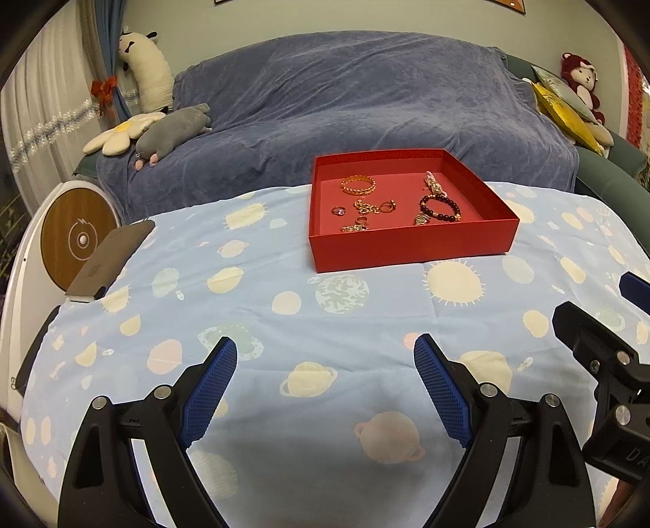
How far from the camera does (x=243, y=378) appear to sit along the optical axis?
0.629ft

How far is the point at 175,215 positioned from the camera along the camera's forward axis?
1.432 feet

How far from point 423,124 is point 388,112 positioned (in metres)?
0.178

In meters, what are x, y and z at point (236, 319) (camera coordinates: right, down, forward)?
(-0.090, 0.046, 0.236)

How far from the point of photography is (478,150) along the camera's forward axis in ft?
2.307

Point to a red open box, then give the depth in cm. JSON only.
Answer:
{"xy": [410, 248], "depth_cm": 24.9}

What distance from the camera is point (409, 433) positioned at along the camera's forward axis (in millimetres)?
146

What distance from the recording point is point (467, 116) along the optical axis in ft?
2.563

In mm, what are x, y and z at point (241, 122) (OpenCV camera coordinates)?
(-410, -724, 1009)

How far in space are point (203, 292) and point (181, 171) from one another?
800 mm

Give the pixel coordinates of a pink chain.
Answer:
(434, 185)

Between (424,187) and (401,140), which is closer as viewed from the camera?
(424,187)

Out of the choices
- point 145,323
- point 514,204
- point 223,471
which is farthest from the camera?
point 514,204

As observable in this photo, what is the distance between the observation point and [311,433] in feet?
0.509

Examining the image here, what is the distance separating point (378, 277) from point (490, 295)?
0.123 m

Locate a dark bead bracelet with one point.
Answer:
(441, 206)

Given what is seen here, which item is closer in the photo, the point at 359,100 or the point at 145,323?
the point at 145,323

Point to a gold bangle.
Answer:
[358, 185]

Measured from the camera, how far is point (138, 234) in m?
0.386

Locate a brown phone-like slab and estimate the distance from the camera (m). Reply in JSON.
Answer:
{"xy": [110, 260], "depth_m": 0.337}

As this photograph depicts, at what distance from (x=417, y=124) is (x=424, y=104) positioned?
31.3cm

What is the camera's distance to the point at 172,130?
0.860 m
